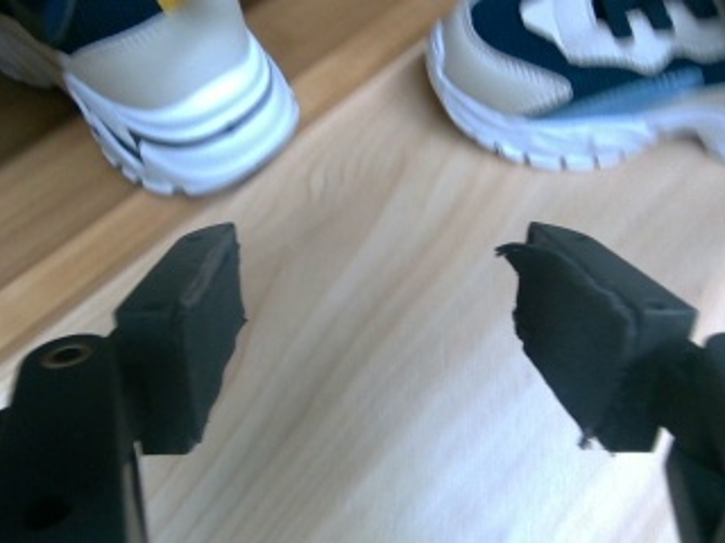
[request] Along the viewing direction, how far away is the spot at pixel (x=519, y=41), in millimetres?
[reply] 210
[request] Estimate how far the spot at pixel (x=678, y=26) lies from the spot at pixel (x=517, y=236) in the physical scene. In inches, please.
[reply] 4.0
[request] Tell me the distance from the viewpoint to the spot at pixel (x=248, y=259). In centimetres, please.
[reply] 21.3
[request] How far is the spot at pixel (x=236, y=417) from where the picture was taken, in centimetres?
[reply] 18.8
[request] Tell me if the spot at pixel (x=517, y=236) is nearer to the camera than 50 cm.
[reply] Yes.
